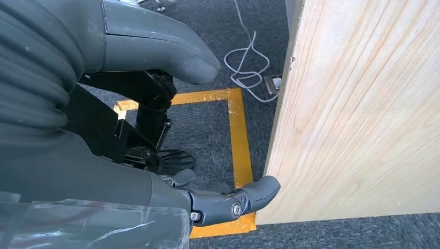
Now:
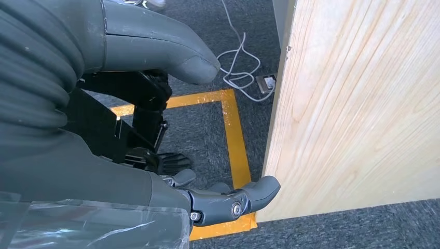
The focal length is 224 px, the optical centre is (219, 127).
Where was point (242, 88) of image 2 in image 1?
[249, 88]
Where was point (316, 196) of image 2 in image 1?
[317, 204]
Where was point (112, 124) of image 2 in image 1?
[113, 124]
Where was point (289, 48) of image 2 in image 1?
[293, 59]
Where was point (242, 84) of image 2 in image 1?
[250, 83]
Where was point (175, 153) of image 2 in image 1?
[179, 150]
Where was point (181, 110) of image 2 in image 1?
[187, 107]
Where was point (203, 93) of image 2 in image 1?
[210, 91]
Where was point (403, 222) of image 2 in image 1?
[407, 234]
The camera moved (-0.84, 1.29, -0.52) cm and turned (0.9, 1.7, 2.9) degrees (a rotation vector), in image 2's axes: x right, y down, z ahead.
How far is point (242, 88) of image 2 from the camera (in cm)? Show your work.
Same point in image 1: (249, 88)
Lens distortion: small
Without the rotation = (249, 88) rotated by (-0.9, -1.7, -2.9) degrees = (240, 90)
Shift in x = 240 − 242 = -2 px, too small to triangulate
Depth ≈ 119.9 cm
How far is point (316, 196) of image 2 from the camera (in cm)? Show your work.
Same point in image 1: (317, 204)
Lens distortion: small
Without the rotation = (317, 204) rotated by (-0.9, -1.7, -2.9) degrees = (313, 202)
Shift in y = 202 − 196 = 6 px, too small to triangulate
Depth ≈ 60.8 cm
